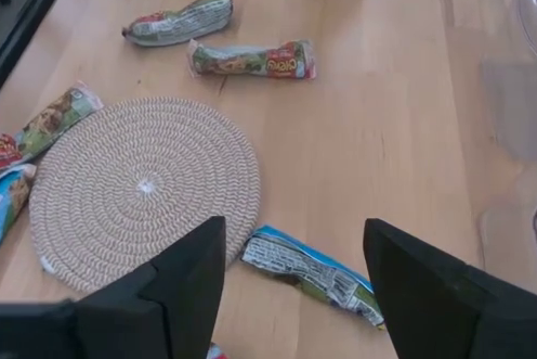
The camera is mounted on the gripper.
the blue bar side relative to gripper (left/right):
right
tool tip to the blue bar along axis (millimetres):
123
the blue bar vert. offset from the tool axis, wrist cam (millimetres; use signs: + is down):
+96
